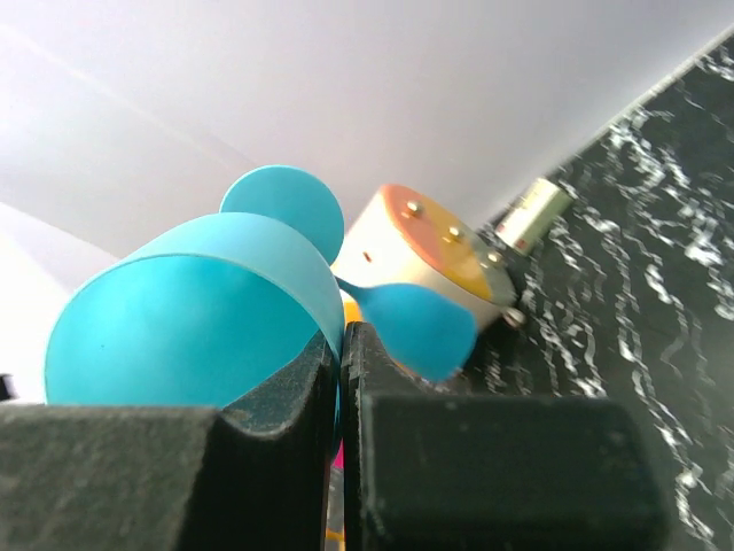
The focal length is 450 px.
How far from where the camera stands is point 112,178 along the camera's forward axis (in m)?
0.888

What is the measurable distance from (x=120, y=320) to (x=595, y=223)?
617mm

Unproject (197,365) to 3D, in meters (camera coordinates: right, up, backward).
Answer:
(-0.063, -0.032, -0.167)

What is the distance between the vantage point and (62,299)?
914 millimetres

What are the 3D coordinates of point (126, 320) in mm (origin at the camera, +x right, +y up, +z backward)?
(-81, -14, -151)

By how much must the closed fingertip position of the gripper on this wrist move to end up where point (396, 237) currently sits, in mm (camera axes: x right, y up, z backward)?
(43, 69, -405)

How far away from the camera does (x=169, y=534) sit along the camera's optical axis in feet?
0.093

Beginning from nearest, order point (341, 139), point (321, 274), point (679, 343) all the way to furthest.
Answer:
1. point (321, 274)
2. point (679, 343)
3. point (341, 139)

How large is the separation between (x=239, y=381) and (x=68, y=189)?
0.950m

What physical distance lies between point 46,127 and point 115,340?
0.891 metres

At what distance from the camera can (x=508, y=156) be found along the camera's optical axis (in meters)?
0.771

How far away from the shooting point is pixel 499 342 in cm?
66.1

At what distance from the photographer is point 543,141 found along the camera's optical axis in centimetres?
74.4

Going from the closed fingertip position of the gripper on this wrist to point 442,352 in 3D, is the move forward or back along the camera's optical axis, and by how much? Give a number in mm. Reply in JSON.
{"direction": "forward", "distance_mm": 264}

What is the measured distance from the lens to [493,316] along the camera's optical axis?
0.608m

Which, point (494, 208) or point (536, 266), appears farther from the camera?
point (494, 208)

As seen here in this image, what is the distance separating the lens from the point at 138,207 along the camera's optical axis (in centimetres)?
93.4

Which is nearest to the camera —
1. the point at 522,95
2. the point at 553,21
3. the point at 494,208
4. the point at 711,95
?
the point at 711,95

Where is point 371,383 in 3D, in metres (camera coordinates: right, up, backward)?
(0.001, -0.020, -0.088)

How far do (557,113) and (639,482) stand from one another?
78.2 centimetres

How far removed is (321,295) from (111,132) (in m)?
0.864

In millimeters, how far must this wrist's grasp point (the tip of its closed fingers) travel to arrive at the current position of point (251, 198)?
137

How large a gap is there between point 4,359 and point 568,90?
1.061 metres

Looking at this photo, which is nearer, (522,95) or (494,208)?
(522,95)

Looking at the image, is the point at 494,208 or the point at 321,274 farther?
the point at 494,208

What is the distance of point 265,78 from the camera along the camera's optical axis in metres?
0.722

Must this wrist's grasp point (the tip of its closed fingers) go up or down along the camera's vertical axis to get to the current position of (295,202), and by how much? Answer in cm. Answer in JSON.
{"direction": "up", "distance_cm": 6.1}
